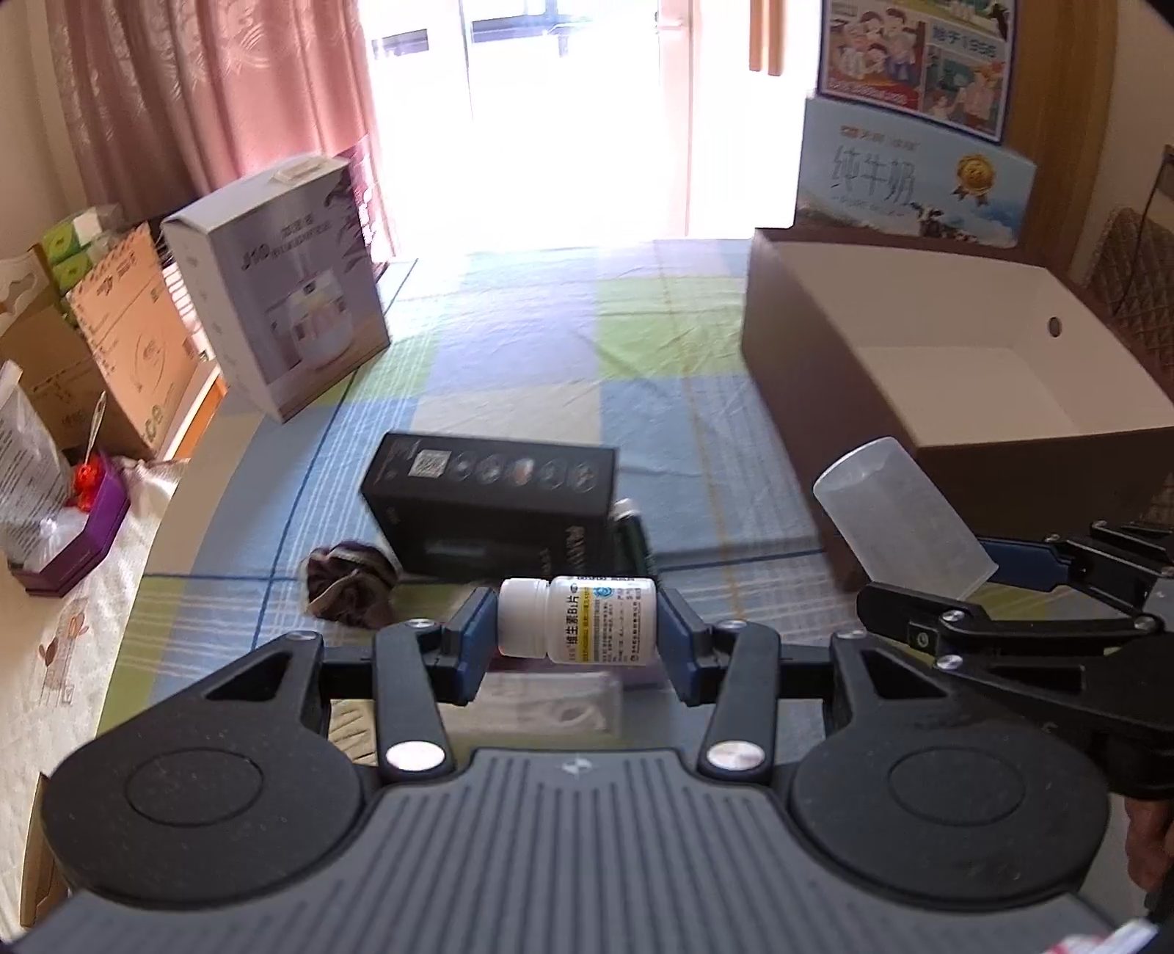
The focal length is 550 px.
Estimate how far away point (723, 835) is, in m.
0.047
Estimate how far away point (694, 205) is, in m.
1.567
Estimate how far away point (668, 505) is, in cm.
34.3
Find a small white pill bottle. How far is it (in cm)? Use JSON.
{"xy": [580, 621], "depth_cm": 14.0}
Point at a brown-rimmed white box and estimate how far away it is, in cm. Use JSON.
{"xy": [968, 352], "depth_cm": 44.2}
